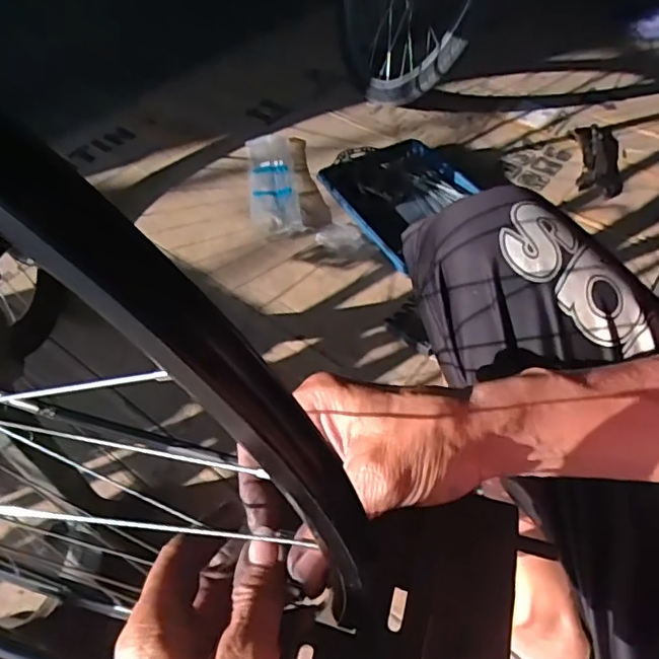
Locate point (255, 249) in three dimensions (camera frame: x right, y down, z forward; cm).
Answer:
(-13.0, -14.1, 101.9)

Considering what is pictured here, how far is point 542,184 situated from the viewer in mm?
1127

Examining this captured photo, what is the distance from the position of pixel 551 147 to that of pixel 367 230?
19.12 inches

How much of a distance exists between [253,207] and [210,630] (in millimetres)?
907

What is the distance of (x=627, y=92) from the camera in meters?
1.314

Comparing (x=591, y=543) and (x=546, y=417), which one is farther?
(x=591, y=543)

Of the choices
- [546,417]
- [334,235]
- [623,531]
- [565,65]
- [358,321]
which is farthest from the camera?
[565,65]

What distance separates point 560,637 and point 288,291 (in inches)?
24.06

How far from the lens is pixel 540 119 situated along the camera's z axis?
126.9cm

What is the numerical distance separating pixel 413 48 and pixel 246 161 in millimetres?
416

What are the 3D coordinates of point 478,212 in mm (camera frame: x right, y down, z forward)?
(98, -77, 379)

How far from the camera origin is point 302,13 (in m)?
1.259

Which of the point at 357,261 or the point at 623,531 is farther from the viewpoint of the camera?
the point at 357,261

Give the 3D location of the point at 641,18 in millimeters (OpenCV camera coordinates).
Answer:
(802, -799, 1484)

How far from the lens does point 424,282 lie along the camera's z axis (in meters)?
0.420

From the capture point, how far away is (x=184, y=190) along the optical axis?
112.5cm

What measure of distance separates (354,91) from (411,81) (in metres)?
0.238

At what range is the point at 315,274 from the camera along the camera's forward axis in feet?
3.209

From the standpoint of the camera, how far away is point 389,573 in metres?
0.318

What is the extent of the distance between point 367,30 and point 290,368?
0.853 m

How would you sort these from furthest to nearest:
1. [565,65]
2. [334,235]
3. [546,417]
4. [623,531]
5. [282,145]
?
[565,65]
[282,145]
[334,235]
[623,531]
[546,417]

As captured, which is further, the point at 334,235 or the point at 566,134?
the point at 566,134

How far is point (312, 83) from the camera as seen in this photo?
135.8 centimetres
